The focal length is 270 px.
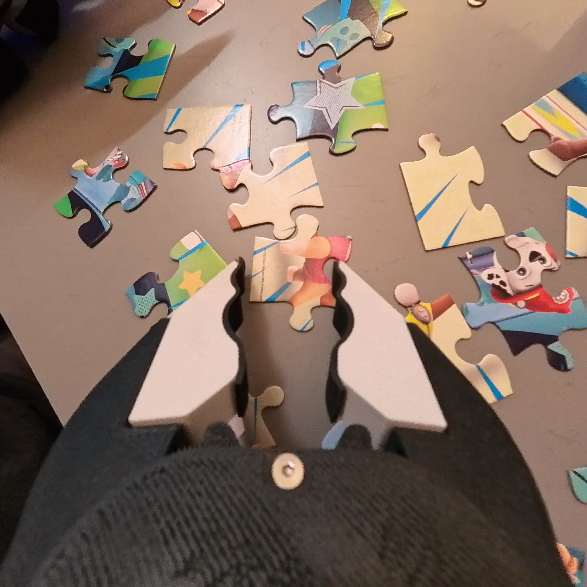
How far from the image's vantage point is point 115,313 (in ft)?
0.531

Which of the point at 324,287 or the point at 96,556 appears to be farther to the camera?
the point at 324,287

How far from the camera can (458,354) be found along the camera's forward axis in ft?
0.474

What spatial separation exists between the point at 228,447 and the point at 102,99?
248mm

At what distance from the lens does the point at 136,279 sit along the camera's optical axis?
0.539ft

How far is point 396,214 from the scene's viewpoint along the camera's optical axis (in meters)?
0.159

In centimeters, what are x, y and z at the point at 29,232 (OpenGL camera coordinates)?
(-17.6, 4.1, -17.5)

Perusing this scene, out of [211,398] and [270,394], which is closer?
[211,398]

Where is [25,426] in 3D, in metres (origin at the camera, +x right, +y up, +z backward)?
(-0.187, -0.092, -0.187)

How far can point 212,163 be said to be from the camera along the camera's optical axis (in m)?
0.171

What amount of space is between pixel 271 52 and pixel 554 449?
28.6 cm

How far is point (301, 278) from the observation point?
6.16 inches

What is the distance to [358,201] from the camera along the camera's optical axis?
6.37 inches

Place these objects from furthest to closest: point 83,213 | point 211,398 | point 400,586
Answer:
point 83,213
point 211,398
point 400,586

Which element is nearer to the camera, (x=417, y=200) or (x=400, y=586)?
(x=400, y=586)

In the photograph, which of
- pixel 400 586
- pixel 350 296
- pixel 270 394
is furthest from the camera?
pixel 270 394

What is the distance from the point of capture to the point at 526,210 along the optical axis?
153 mm

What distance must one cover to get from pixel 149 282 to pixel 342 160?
14.2 cm

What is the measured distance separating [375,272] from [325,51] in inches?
6.20

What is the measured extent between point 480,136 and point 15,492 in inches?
13.63

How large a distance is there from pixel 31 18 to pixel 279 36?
0.179 metres

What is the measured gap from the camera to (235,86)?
18.0 centimetres

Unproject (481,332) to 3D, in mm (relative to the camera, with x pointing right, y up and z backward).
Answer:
(100, -20, -145)
